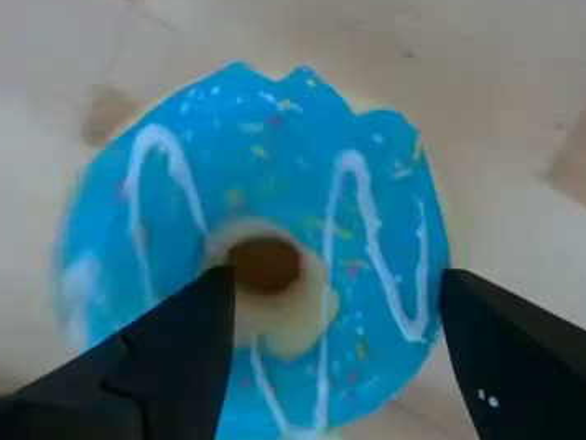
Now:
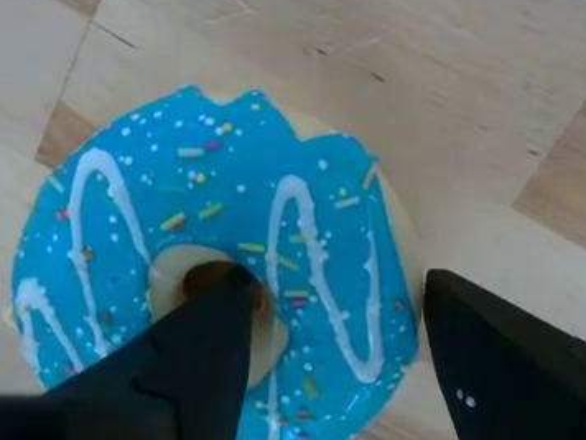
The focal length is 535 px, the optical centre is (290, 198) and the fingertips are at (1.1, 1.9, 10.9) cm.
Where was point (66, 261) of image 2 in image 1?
[124, 234]
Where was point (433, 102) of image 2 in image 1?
[466, 78]
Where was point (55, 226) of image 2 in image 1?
[114, 200]
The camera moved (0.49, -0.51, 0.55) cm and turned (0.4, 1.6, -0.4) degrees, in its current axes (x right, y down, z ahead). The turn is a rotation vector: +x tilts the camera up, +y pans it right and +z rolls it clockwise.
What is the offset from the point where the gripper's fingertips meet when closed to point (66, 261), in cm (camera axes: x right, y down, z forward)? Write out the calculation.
Match in image 1: (124, 234)
Lens distortion: small
Corrected for the turn = (124, 234) rotated by (-0.4, -1.6, 0.4) degrees = (107, 237)
Parallax in x = 107 - 66 = 41 px
Pixels from centre = 107 - 290 = -183 px
Depth = (focal length · move right - pixels from centre · move ahead) / parallax = (535 · 0.49 - (-183) · 0.55) / 41 = (262.15 - (-100.65)) / 41 = 362.8 / 41 = 8.8 cm
Right of the camera = (x - centre x) · depth / focal length = (66 - 290) · 8.8 / 535 = -3.7 cm
Down from the camera = (y - centre y) · depth / focal length = (261 - 198) · 8.8 / 535 = 1.0 cm
Offset = (right, down, depth) - fingertips = (-3.7, 1.0, 8.8) - (1.1, 1.9, 10.9) = (-4.8, -0.9, -2.1) cm
Is that point where the fingertips would close? maybe
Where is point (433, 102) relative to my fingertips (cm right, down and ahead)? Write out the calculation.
Match in image 1: (466, 78)
Lens distortion: small
Corrected for the turn = (466, 78) rotated by (-0.4, -1.6, 0.4) degrees = (450, 84)
Parallax in y = 84 - 102 = -18 px
Pixels from centre = 84 - 198 = -114 px
Depth = (focal length · move down - pixels from centre · move ahead) / parallax = (535 · (-0.51) - (-114) · 0.55) / (-18) = (-272.85 - (-62.7)) / (-18) = -210.15 / (-18) = 11.7 cm
Right of the camera = (x - centre x) · depth / focal length = (433 - 290) · 11.7 / 535 = 3.1 cm
Down from the camera = (y - centre y) · depth / focal length = (102 - 198) · 11.7 / 535 = -2.1 cm
Offset = (right, down, depth) - fingertips = (3.1, -2.1, 11.7) - (1.1, 1.9, 10.9) = (2.0, -4.0, 0.8) cm
Is that point where the fingertips would close? no
